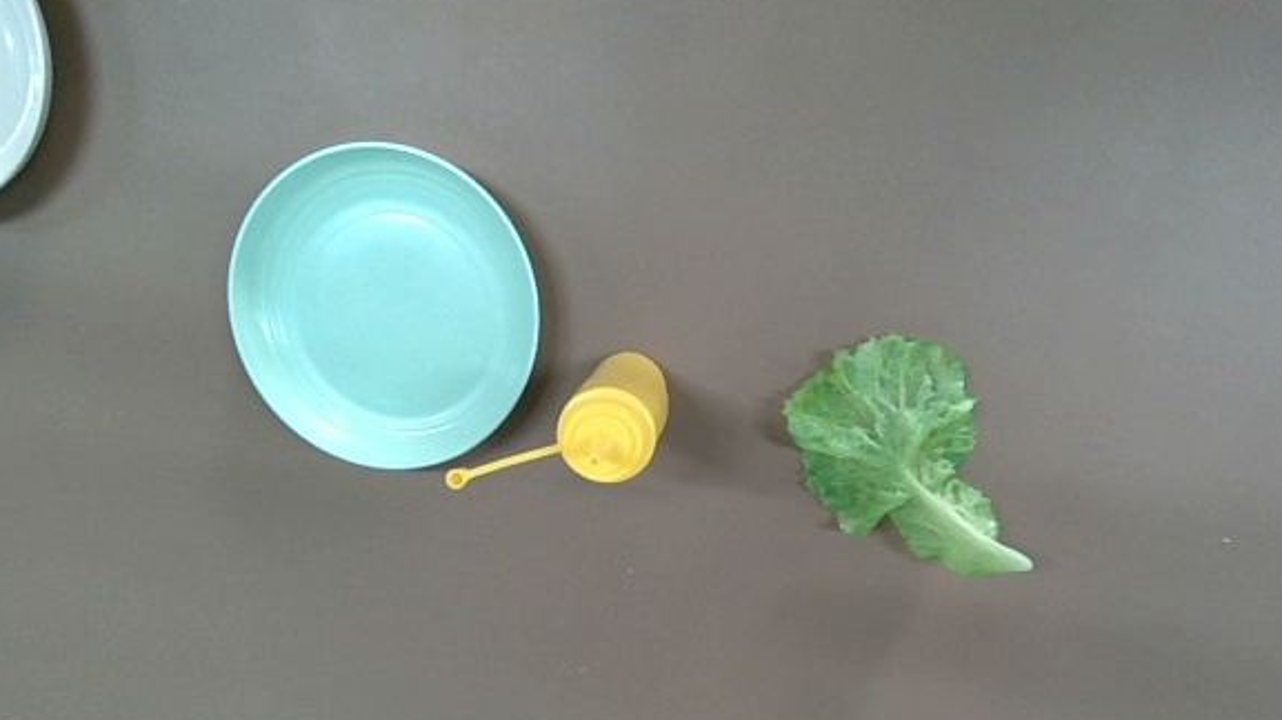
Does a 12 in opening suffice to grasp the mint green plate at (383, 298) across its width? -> Yes
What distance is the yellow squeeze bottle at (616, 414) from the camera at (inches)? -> It's about 16.0 in away.
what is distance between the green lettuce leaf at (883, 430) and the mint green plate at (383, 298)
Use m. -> Straight line: 0.323 m.
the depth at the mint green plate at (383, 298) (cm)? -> The mint green plate at (383, 298) sits about 54.5 cm away.
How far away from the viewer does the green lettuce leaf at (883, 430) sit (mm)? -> Around 523 mm.
